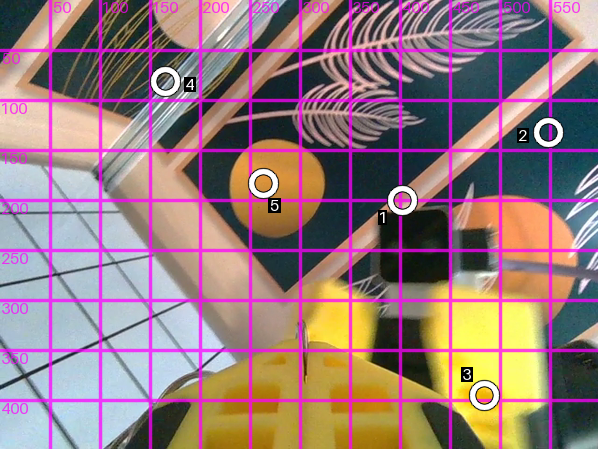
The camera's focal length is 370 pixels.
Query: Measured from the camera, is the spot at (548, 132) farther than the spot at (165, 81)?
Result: nope
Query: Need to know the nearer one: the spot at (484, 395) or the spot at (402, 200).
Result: the spot at (484, 395)
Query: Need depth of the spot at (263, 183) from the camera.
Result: about 0.677 metres
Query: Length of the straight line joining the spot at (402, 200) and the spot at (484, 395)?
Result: about 0.544 metres
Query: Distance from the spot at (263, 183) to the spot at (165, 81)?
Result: about 0.257 metres
